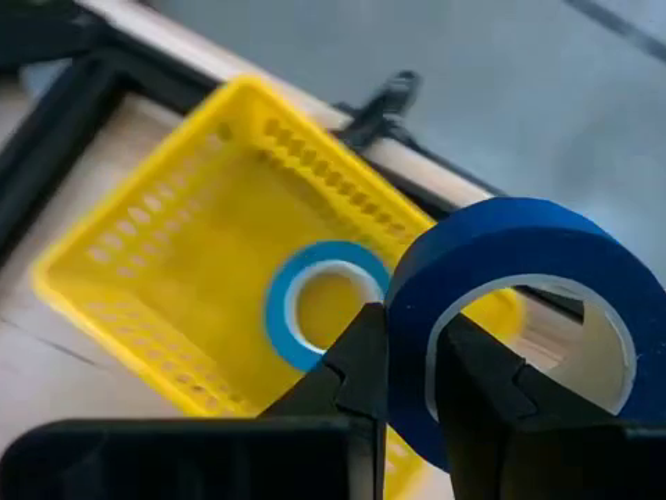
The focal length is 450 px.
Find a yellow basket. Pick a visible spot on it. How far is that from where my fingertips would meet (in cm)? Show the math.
Where the fingertips would meet: at (405, 332), depth: about 11.0 cm
Yellow basket: at (168, 297), depth: about 20.9 cm
Ahead = object depth - fingertip depth = 20.9 - 11.0 = 9.9 cm
Right of the fingertips: about -10.1 cm
Down from the fingertips: about 0.1 cm
Total distance = sqrt(ahead^2 + right^2 + down^2) = sqrt(9.9^2 + (-10.1)^2 + 0.1^2) = 14.1 cm
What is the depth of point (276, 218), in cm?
22.7
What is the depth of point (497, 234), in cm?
8.4
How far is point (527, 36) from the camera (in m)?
1.347
